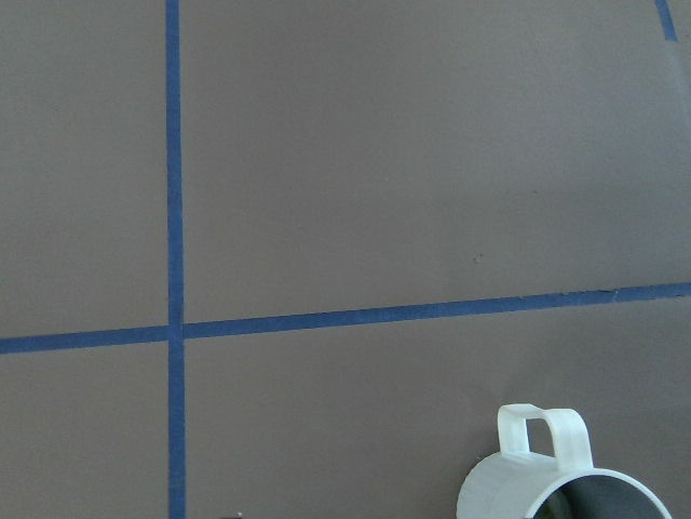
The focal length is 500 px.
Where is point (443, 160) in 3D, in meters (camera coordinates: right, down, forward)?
(0.072, -0.076, 0.373)

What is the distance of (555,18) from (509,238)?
0.20 meters

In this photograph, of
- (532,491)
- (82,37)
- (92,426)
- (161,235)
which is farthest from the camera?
(82,37)

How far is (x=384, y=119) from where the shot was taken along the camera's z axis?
0.38 meters

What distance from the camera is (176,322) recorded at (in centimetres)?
32.8

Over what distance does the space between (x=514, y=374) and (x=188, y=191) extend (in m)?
0.26

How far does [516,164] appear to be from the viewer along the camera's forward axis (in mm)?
378

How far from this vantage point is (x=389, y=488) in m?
0.32

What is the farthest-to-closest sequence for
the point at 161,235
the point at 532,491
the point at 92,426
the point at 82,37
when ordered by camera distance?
1. the point at 82,37
2. the point at 161,235
3. the point at 92,426
4. the point at 532,491

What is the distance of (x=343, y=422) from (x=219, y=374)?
0.281ft

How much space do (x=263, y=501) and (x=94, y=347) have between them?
0.14 meters

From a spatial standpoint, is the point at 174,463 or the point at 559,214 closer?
the point at 174,463

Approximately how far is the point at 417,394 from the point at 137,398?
0.587 feet

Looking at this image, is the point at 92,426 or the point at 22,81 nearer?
the point at 92,426

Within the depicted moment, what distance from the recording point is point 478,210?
0.37m

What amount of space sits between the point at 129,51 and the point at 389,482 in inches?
13.83

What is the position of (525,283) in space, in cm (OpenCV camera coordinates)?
(12.8, 1.5, 35.8)

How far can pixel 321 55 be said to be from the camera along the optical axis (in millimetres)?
382

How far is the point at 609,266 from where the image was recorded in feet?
1.21

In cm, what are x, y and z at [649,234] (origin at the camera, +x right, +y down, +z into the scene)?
(22.8, -2.1, 37.7)

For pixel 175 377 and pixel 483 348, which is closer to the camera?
pixel 175 377

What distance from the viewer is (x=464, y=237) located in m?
0.36

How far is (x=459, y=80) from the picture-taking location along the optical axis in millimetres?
389
